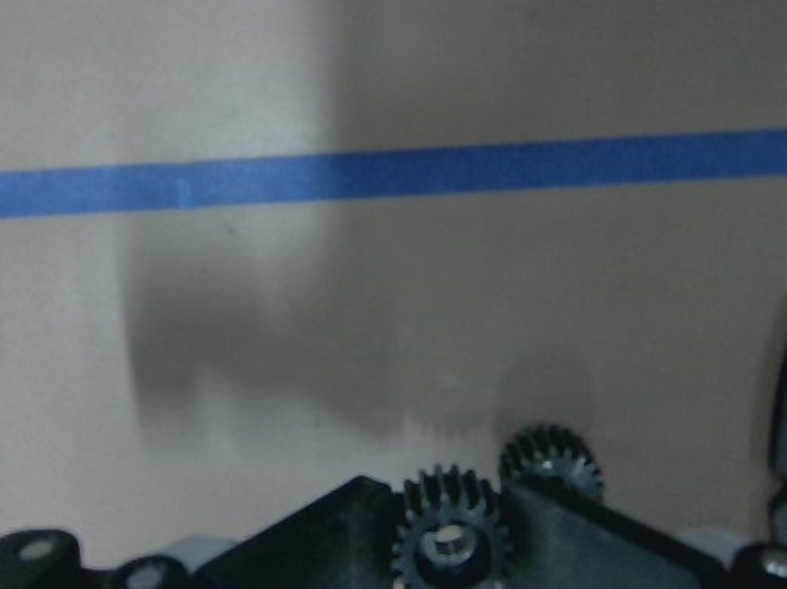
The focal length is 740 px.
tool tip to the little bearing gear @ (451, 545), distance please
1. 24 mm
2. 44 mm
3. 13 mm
1
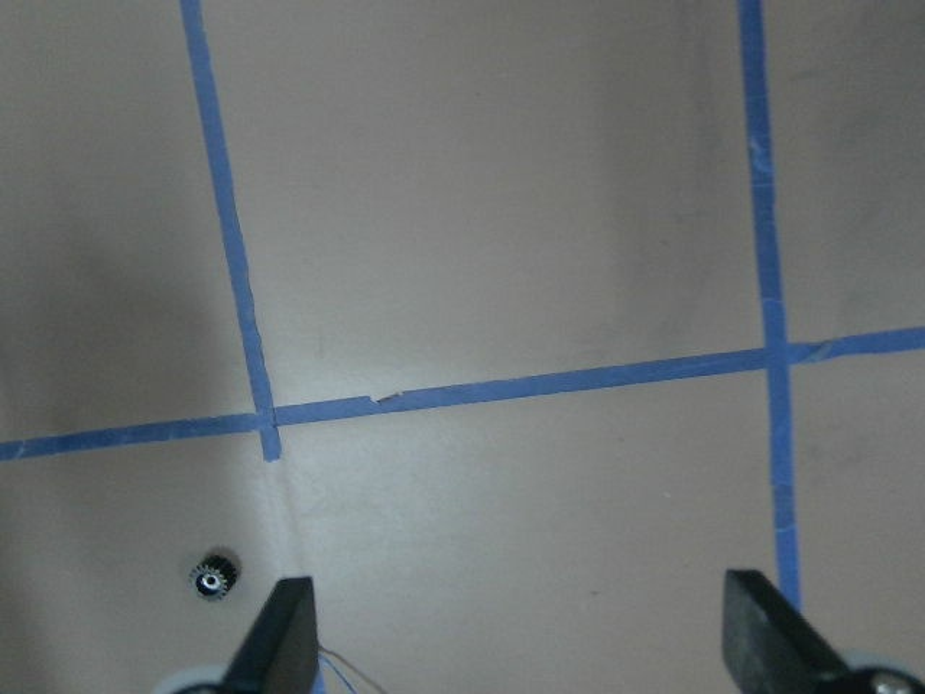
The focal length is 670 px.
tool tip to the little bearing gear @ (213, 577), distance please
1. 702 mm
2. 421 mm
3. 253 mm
3
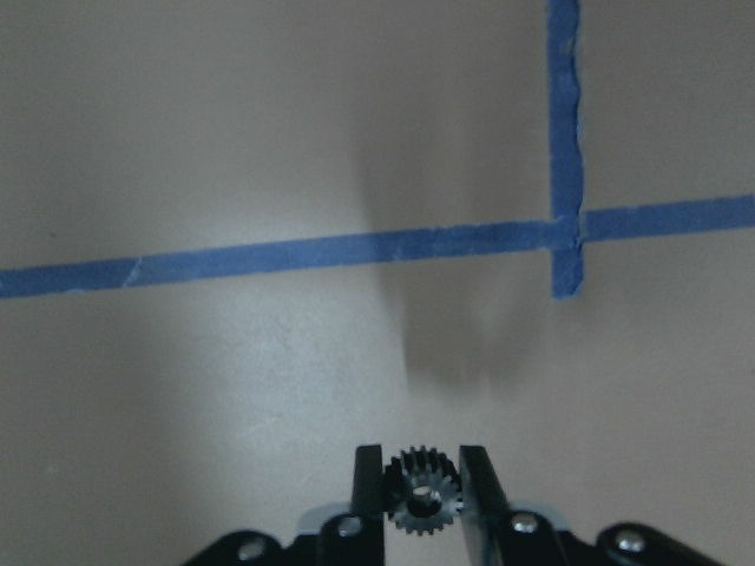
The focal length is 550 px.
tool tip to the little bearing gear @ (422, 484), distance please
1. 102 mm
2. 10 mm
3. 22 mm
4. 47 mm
3
